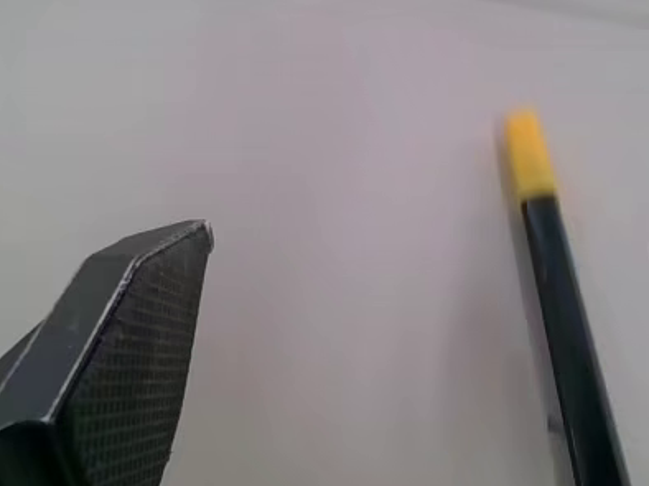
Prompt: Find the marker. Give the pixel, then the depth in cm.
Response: column 570, row 343, 15.7 cm

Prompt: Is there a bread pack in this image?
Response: No

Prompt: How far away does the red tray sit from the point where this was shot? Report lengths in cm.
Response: Not in the image

